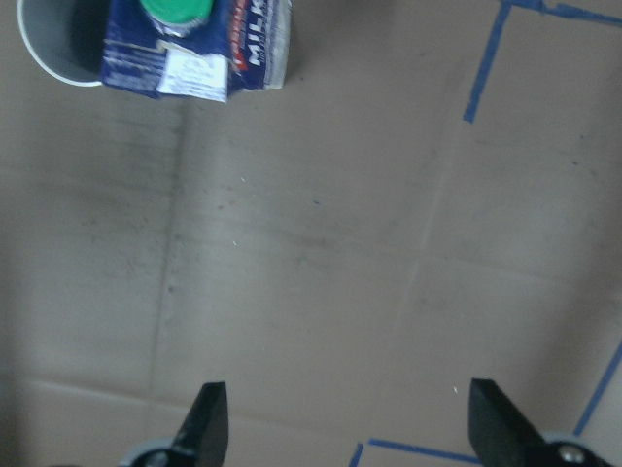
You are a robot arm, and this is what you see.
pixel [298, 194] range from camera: 43.9 centimeters
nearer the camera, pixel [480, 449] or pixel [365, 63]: Pixel [480, 449]
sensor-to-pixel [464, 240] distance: 44.8 centimeters
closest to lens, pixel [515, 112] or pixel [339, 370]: Pixel [515, 112]
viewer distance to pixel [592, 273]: 45.8 centimeters
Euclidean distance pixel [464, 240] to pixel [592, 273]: 13.8 centimeters
